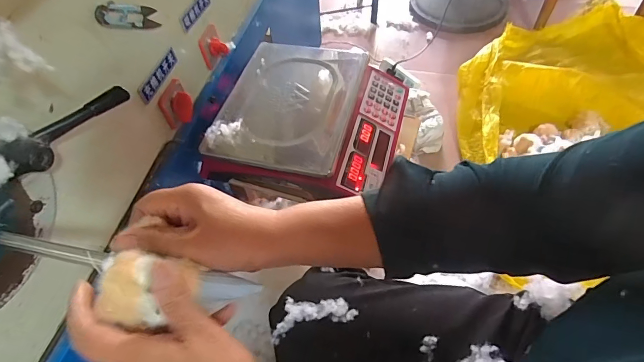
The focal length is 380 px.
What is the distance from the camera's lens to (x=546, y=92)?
1.279 m

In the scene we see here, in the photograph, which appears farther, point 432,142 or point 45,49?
point 432,142

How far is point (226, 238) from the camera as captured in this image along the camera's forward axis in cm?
28.2

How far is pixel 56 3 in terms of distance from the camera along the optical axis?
1.287 ft

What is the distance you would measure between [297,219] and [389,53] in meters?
1.457

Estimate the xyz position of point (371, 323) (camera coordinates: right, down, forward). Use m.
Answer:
(0.056, 0.159, 0.425)

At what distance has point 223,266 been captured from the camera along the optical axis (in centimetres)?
28.4

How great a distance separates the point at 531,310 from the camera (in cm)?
42.9

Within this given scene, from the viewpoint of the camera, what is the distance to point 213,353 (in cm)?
24.0

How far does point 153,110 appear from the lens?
0.602 metres

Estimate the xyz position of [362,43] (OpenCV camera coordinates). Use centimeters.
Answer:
(16.6, -55.6, 153.5)

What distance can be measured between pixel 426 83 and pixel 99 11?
4.178 ft

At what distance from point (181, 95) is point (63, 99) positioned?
20.3 centimetres

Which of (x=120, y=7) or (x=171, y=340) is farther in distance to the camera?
(x=120, y=7)

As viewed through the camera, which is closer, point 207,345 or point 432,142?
point 207,345

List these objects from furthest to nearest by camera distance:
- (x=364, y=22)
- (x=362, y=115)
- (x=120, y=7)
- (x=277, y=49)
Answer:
1. (x=364, y=22)
2. (x=277, y=49)
3. (x=362, y=115)
4. (x=120, y=7)

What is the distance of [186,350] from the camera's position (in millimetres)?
233

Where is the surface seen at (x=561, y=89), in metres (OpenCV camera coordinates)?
(0.796, -0.304, 1.260)

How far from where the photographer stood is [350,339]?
42.8 centimetres

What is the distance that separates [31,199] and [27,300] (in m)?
0.106

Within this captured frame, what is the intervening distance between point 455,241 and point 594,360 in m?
0.130

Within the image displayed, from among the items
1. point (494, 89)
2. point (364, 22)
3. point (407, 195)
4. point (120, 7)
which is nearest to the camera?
point (407, 195)

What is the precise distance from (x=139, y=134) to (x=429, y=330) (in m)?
0.494
